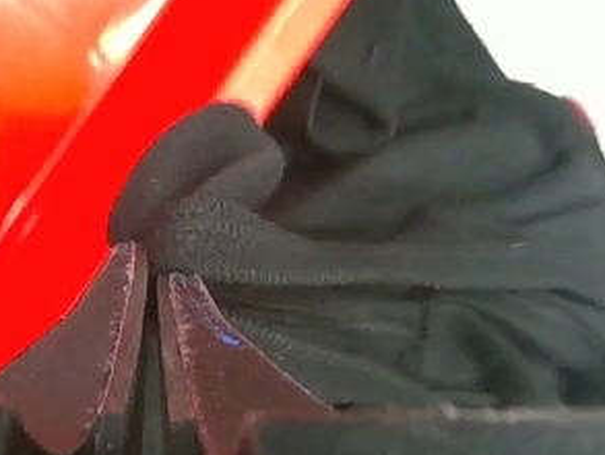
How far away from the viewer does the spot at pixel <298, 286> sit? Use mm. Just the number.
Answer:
246
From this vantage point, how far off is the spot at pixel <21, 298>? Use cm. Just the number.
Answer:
21.6
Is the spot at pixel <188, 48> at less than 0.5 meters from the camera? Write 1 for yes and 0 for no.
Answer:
1
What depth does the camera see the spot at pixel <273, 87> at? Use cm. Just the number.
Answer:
19.7
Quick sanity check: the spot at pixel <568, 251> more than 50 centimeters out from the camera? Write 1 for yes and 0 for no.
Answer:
0
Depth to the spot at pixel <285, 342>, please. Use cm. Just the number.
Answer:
24.1
